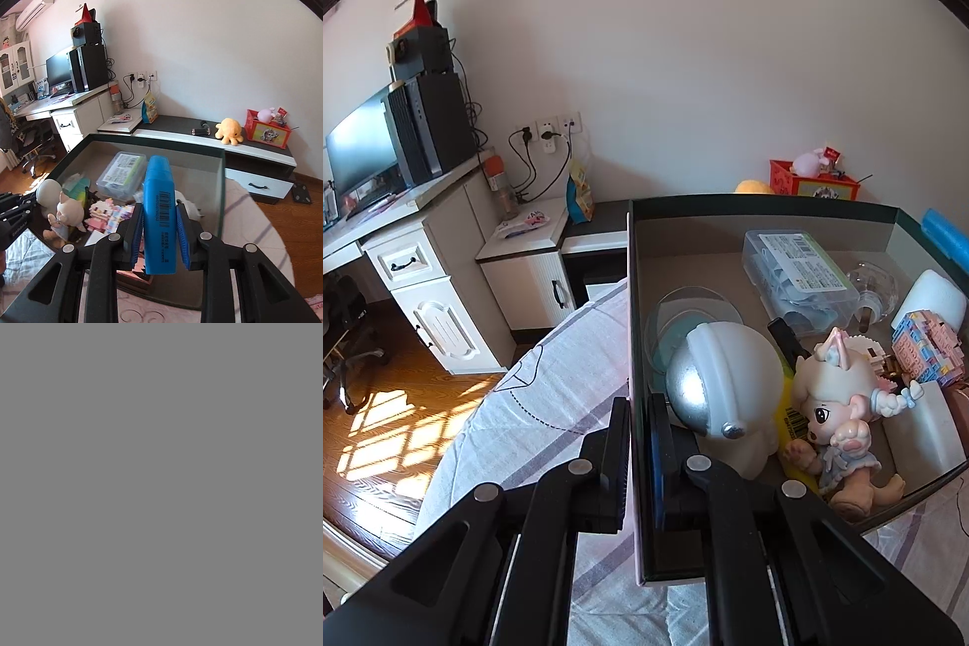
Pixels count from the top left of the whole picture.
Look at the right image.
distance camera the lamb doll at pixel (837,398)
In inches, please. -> around 3.7 inches
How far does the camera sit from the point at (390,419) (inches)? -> around 36.4 inches
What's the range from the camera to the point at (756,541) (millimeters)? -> around 49 millimeters
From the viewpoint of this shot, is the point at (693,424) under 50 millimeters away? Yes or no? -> no
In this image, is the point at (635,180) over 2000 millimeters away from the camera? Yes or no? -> no
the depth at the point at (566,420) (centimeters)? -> around 15.5 centimeters
